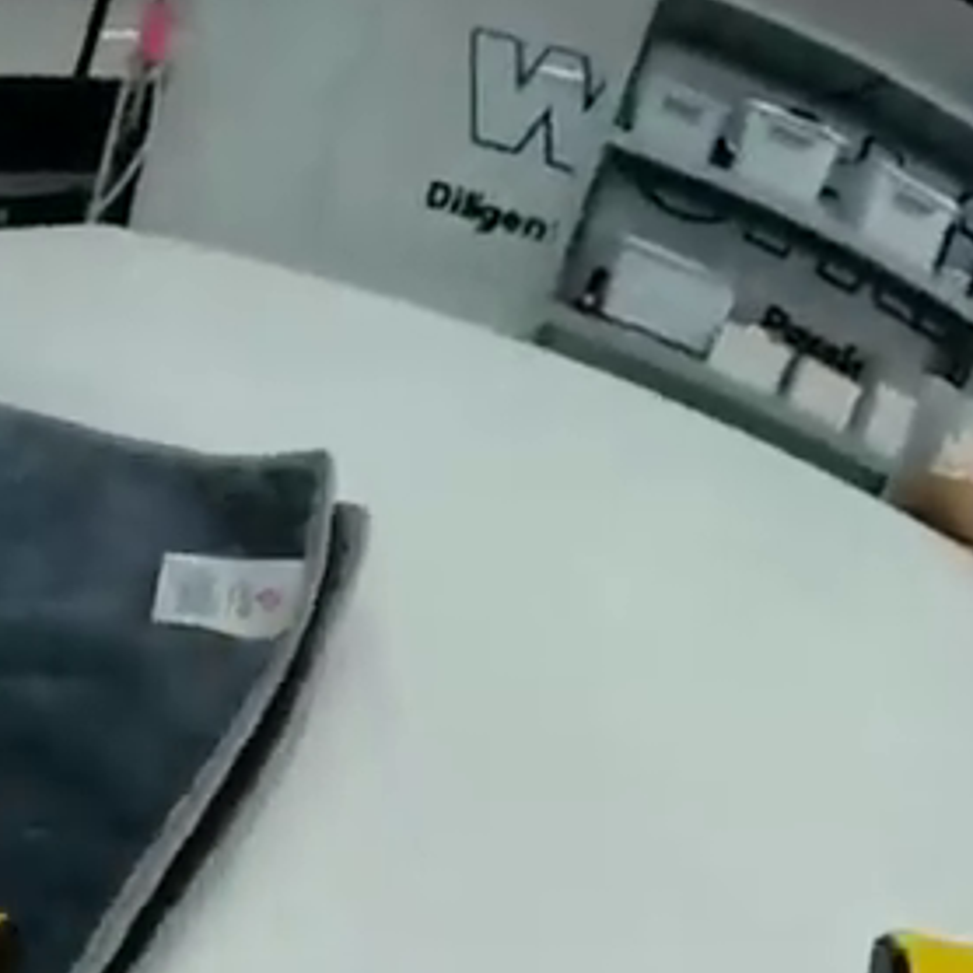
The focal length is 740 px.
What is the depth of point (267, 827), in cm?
19.8
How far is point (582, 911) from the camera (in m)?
0.20
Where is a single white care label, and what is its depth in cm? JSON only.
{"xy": [222, 589], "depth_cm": 25.4}
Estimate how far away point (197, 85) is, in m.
2.21
